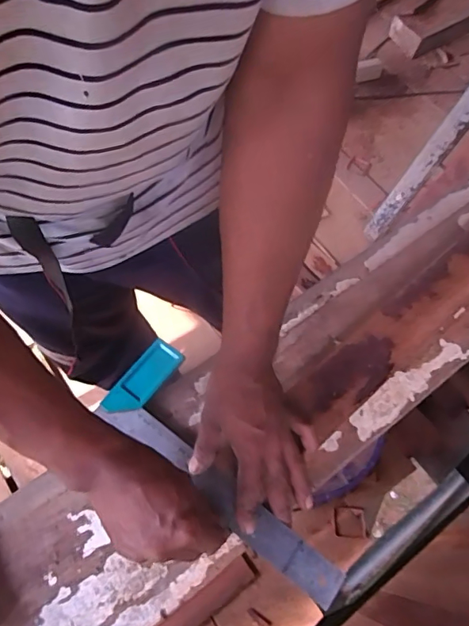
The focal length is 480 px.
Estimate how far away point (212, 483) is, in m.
0.493
